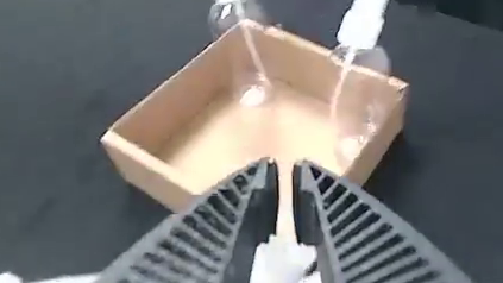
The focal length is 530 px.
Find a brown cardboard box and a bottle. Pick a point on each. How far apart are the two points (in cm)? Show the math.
Brown cardboard box: at (188, 134), depth ≈ 41.2 cm
Bottle: at (257, 83), depth ≈ 43.8 cm
Difference across the image ≈ 6.3 cm
Depth difference = 43.8 − 41.2 = 2.6 cm
Straight-line distance = √(difference across the image² + depth difference²) = √(6.3² + 2.6²) = 6.8 cm
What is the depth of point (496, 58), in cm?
43.7
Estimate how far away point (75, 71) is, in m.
0.467
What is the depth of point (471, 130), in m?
0.392
